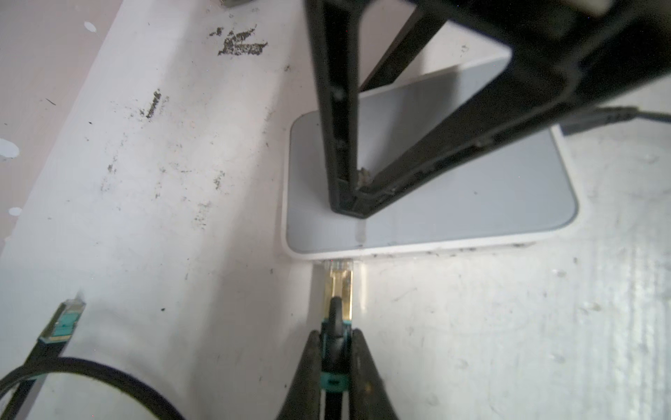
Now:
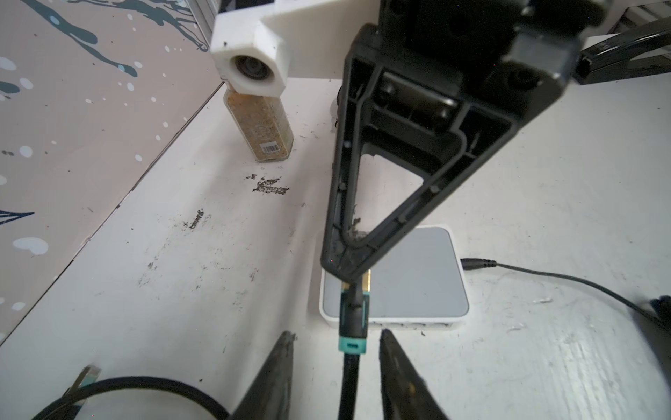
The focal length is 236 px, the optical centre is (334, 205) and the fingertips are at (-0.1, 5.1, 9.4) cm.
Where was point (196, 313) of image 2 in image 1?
[157, 228]
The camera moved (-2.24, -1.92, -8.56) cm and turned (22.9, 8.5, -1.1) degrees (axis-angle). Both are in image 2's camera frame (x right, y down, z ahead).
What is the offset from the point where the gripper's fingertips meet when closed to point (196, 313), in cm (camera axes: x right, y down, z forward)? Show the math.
Same point in image 1: (157, 228)
Lens distortion: small
Corrected for the turn = (157, 228) rotated by (-22.9, -8.5, 1.1) degrees = (61, 340)
Disparity in x = 61 - 196 = -135 px
Pixels from centre = 61 - 334 = -273 px
Depth = (focal length * move right - pixels from centre * move ahead) / disparity = (236 * (-2.24) - (-273) * (-8.56)) / (-135) = (-528.64 - 2336.88) / (-135) = -2865.52 / (-135) = 21.2 cm
Right of the camera ~ -12.3 cm
Down from the camera ~ 9.1 cm
From the fingertips = (right, down, depth) - fingertips = (-12.3, 9.1, 21.2) - (-0.1, 5.1, 9.4) = (-12.2, 4.0, 11.8) cm
Would the fingertips close on that exact spot? no
